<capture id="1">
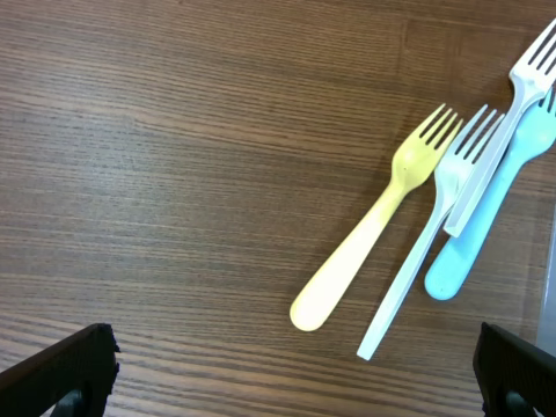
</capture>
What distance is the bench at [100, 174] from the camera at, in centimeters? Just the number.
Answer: 23
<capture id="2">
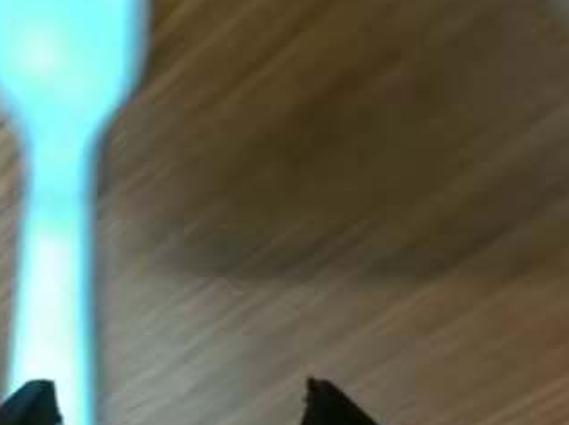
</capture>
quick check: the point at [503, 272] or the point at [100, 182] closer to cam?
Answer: point at [100, 182]
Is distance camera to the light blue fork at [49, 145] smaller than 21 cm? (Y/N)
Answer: Y
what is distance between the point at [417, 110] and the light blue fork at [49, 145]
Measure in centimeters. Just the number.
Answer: 7
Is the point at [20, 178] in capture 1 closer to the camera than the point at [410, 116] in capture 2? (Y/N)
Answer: N
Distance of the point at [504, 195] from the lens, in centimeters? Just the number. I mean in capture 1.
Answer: 23
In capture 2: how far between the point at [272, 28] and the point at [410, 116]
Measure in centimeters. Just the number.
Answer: 3
